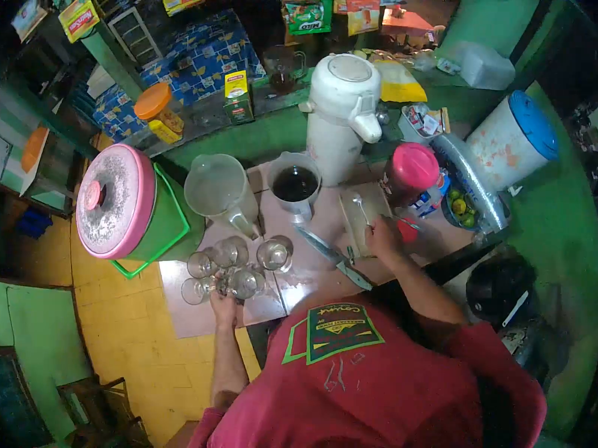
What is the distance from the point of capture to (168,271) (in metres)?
0.677

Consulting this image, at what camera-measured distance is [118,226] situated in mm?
346

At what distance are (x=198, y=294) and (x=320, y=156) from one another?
20.79 inches

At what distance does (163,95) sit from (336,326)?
56.4 cm

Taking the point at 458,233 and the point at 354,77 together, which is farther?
the point at 458,233

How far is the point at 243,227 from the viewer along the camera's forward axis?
50.5cm

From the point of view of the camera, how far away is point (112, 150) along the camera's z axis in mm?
375

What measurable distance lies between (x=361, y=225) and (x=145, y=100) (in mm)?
624

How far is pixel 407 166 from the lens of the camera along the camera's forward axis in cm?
50.4

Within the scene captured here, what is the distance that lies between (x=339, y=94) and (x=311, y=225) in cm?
44.0

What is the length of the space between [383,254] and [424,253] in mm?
348

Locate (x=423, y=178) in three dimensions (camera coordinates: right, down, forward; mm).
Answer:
(302, -111, 495)

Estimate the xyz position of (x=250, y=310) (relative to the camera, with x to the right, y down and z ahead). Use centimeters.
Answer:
(-14.5, 26.0, 64.7)

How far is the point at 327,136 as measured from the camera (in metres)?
0.486

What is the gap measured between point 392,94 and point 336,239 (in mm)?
465

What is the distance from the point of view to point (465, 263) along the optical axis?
1231 mm

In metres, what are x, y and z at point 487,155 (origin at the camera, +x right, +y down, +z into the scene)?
(0.611, -0.226, 0.537)

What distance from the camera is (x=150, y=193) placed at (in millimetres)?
401

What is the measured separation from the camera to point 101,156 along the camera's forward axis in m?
0.371
